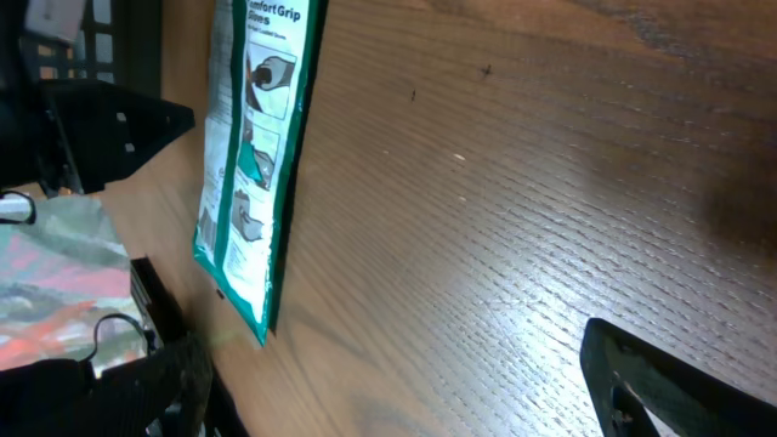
> Left or right: where is the green packet at (265, 37) relative to the jaws?
1: left
2: right
1
> What's the approach distance from the fingertips to the green packet at (265, 37)?
1: 0.19 m
2: 0.11 m
3: 0.60 m
4: 0.34 m
1
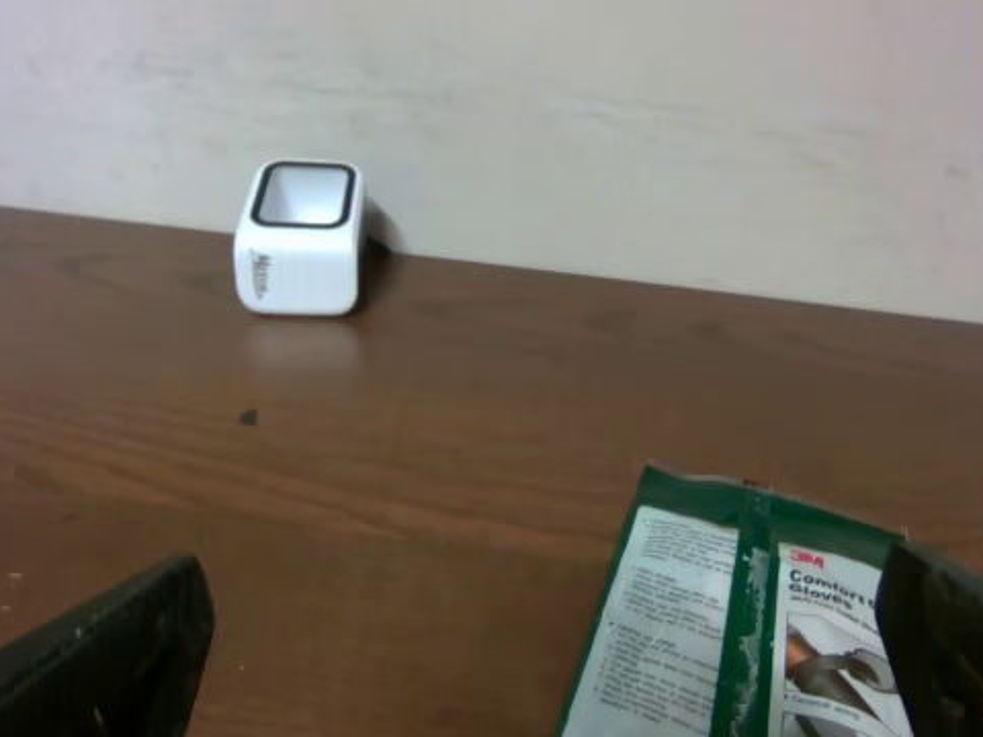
> Left or right: where is the green packet at (736, 647) relative to the jaws?
1: left
2: right
2
> What's the approach distance from the fingertips to the green packet at (736, 647)?
1: 0.19 m
2: 0.12 m
2
